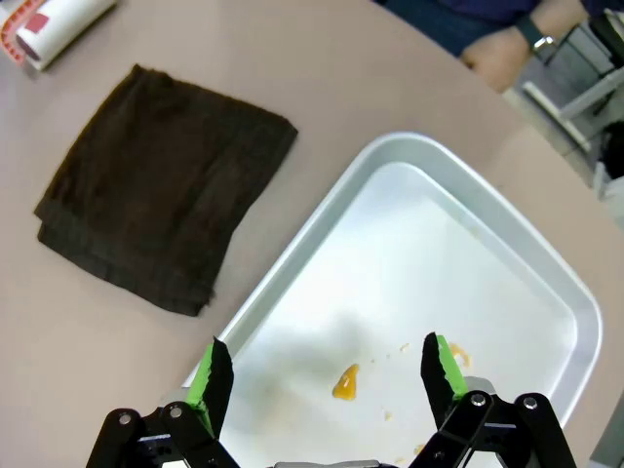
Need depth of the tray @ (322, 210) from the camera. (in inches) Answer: About 9.2in.
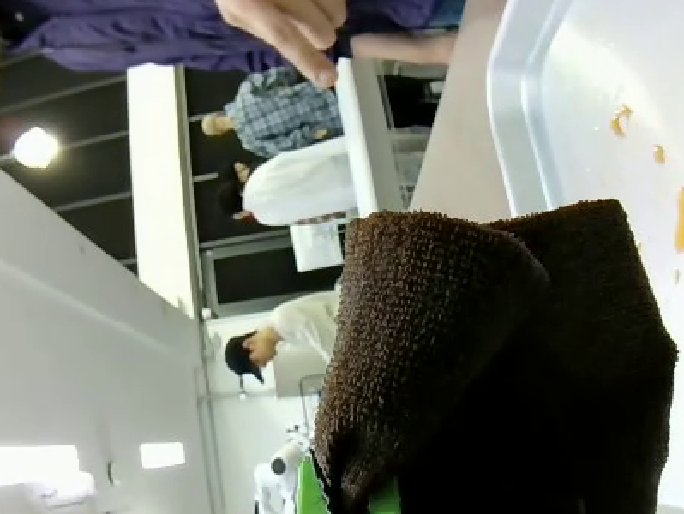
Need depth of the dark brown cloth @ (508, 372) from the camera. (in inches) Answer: About 5.5in.
